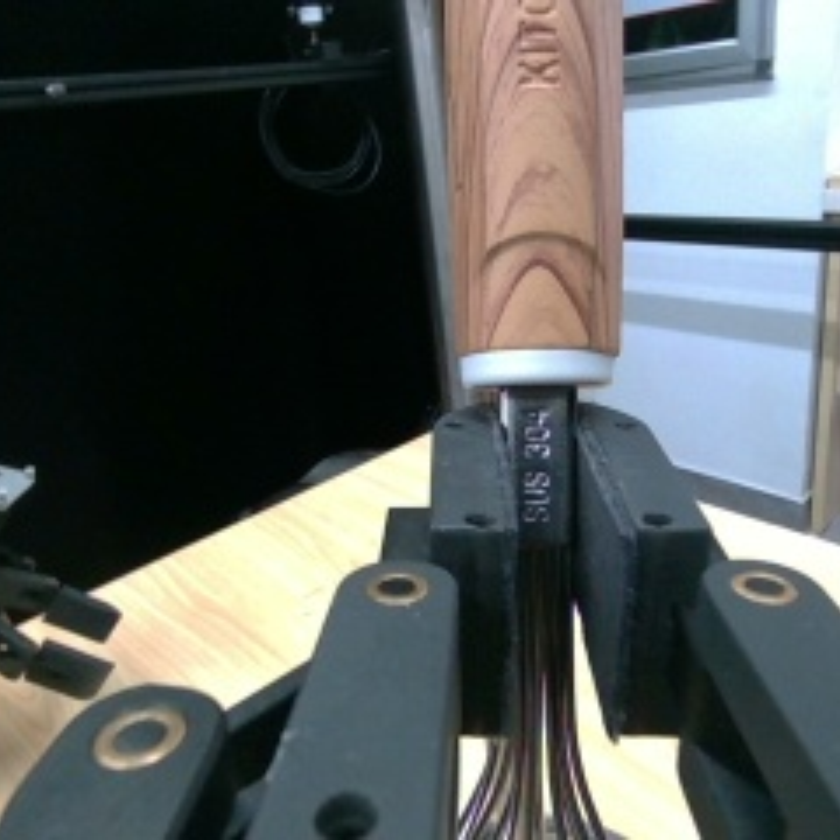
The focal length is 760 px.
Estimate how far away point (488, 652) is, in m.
0.082
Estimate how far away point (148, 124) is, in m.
1.366
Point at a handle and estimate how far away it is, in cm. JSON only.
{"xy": [533, 50], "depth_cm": 10.1}
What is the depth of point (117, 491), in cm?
151.0
